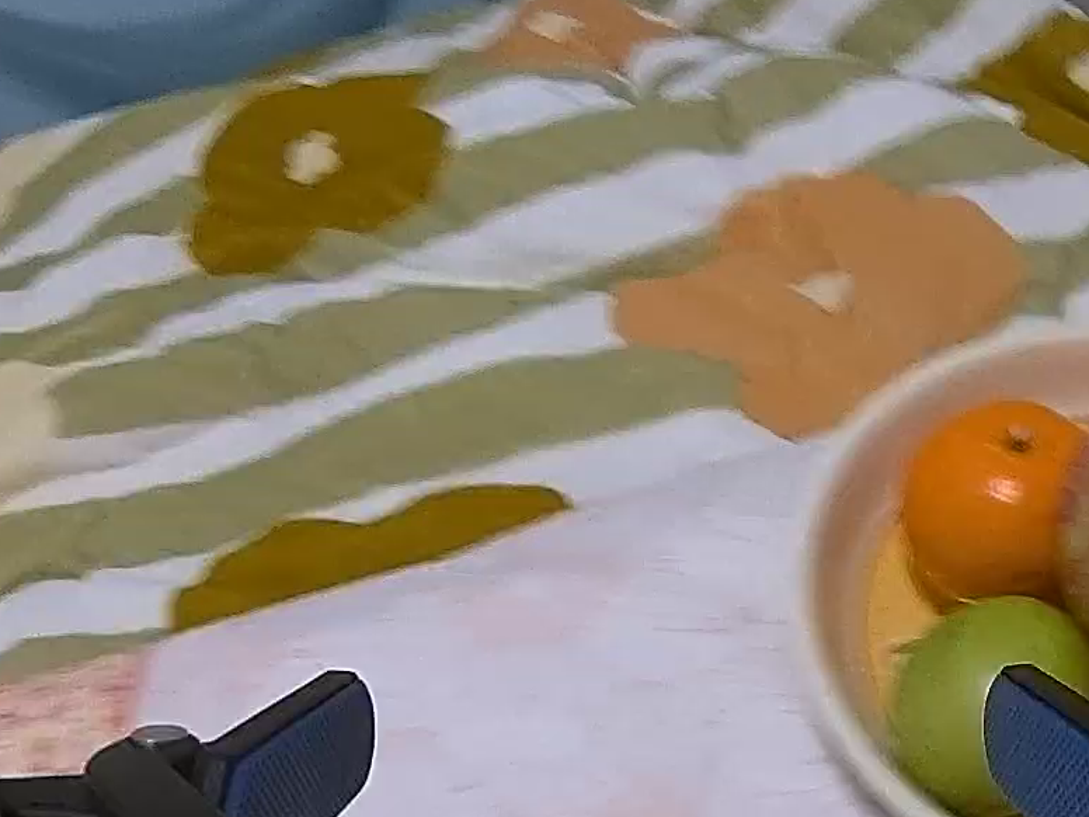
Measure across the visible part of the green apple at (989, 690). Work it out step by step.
Actual span ≈ 5.1 cm
Edges: (920, 785), (1052, 605)
Apparent span = √((1052 − 920)² + (785 − 605)²) = 223 px
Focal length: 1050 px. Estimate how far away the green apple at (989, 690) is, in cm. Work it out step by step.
Depth = focal length × actual span ÷ apparent span = 1050 × 5.1 ÷ 223 = 24.0 cm
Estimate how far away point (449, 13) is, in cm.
118.8
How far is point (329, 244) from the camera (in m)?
0.795
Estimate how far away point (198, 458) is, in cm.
67.5
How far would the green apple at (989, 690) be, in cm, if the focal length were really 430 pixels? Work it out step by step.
Depth = focal length × actual span ÷ apparent span = 430 × 5.1 ÷ 223 = 9.8 cm
